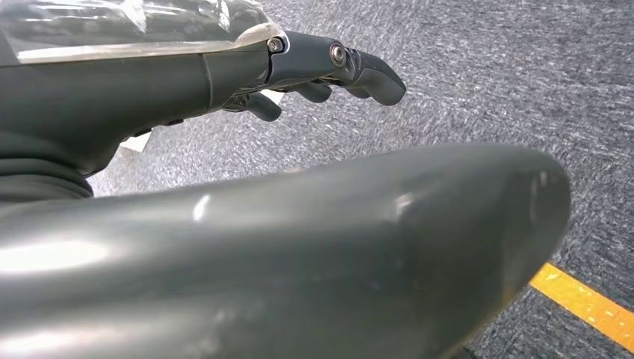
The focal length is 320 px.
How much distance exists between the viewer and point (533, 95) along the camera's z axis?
49.1 cm

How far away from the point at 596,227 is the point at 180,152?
114.5 centimetres

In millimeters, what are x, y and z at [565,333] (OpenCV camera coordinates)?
(318, 194, 410)

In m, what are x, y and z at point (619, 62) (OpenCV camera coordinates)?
(0.408, -0.163, 0.433)

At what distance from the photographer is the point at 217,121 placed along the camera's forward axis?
1037 millimetres

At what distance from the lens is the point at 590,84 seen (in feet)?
1.470

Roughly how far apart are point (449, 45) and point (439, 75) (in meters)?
0.061

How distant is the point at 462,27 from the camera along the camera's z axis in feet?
1.918

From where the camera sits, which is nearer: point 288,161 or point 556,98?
point 556,98

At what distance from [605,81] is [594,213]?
18.5 centimetres

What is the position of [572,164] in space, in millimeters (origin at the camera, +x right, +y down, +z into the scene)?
(352, -25, 442)

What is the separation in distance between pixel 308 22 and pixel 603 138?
705 millimetres

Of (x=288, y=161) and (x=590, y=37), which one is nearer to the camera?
(x=590, y=37)

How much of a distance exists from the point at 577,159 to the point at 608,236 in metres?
0.107

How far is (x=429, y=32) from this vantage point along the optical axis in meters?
0.627

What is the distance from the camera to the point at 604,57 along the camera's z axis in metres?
0.444

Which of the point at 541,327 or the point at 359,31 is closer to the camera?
the point at 541,327

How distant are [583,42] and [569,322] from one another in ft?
1.289

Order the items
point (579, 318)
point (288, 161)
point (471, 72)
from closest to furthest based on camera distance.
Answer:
point (579, 318), point (471, 72), point (288, 161)

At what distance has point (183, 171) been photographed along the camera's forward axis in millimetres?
1110

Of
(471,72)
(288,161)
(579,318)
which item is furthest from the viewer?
(288,161)

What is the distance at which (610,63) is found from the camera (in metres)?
0.439

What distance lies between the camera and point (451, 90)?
0.575 m
